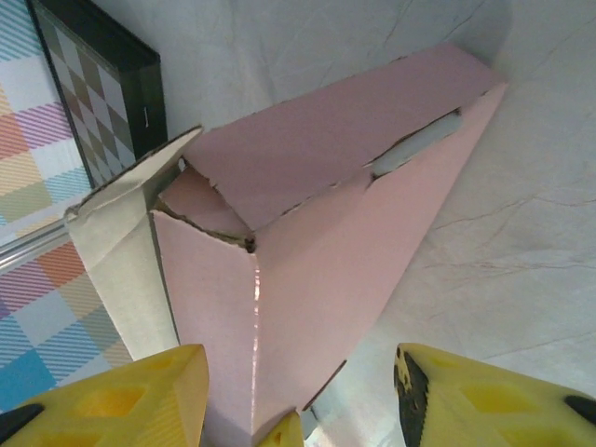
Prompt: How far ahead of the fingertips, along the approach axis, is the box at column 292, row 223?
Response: 0.8 cm

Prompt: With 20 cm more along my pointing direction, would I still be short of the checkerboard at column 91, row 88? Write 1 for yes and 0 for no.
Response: 1

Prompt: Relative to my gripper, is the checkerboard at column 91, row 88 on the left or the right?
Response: Left

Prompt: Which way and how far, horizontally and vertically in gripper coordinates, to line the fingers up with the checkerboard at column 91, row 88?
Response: Left: 21.1 cm, up: 3.3 cm

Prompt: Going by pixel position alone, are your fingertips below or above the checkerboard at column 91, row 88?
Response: Below

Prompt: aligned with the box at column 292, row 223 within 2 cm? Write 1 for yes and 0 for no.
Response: 0

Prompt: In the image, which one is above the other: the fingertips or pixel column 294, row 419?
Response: The fingertips

